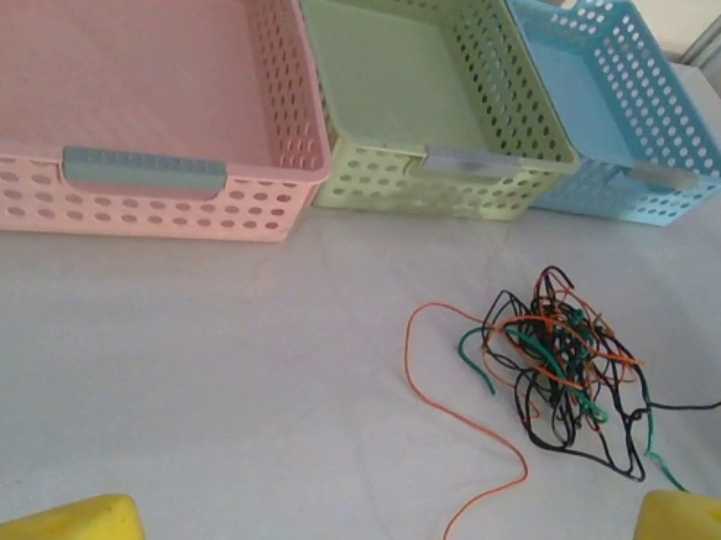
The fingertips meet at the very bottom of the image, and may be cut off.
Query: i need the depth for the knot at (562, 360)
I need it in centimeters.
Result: 42.2
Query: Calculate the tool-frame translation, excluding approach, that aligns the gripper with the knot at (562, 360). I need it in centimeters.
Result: right by 13.0 and down by 14.6
